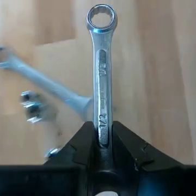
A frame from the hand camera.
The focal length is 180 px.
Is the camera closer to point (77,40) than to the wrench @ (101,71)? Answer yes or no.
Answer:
no
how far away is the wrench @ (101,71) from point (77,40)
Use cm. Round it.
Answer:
8 centimetres
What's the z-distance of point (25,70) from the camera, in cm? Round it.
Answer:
17 centimetres
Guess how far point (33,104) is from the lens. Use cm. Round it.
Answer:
17 centimetres
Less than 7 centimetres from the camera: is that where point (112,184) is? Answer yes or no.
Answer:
no
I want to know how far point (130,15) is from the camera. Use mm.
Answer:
160 millimetres
